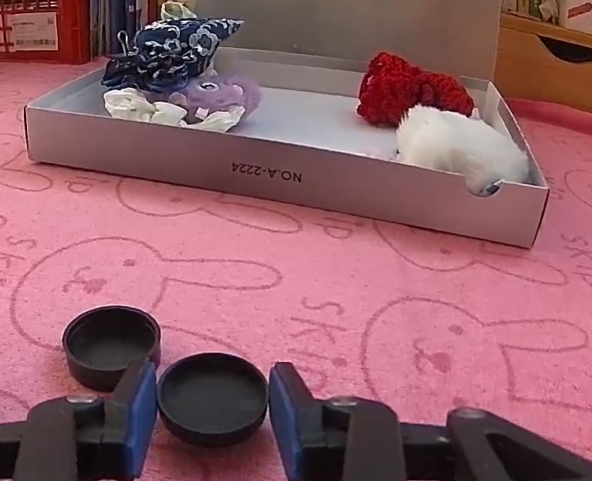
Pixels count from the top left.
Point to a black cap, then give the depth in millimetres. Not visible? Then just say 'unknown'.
214,399, 154 mm

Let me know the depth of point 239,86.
381 mm

